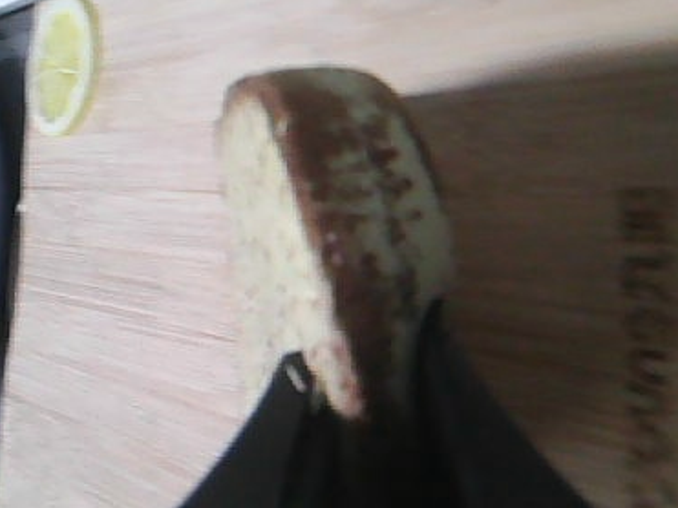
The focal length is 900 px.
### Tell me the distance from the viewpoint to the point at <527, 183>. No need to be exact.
roughly 8 inches

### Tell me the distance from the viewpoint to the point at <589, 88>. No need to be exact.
roughly 7 inches

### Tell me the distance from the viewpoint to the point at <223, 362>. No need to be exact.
roughly 11 inches

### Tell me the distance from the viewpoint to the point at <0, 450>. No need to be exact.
roughly 16 inches

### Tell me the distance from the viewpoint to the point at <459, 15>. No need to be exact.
roughly 8 inches

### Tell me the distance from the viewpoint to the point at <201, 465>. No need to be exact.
roughly 11 inches

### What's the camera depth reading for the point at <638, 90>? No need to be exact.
roughly 7 inches

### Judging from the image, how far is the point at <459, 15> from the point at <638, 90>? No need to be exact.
roughly 2 inches

